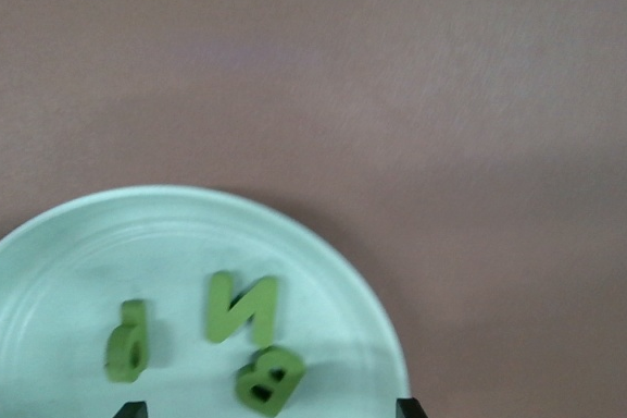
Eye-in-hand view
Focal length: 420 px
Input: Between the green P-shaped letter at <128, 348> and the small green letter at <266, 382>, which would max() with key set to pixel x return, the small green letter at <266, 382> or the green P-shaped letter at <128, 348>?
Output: The small green letter
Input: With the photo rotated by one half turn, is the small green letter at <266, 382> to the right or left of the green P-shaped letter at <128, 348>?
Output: Left
